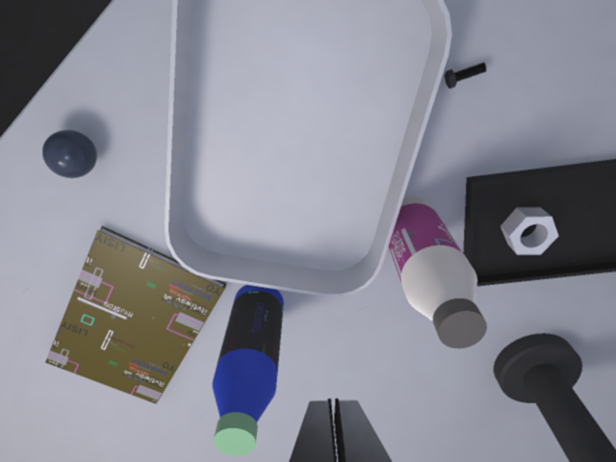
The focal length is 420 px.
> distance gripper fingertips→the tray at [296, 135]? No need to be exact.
281 mm
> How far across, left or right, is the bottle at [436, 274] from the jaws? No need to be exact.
right: 85 mm
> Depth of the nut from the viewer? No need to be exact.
391 mm
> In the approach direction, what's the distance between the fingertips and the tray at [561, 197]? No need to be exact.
272 mm
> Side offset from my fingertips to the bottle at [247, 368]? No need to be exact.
left: 49 mm
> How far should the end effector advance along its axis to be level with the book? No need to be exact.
273 mm
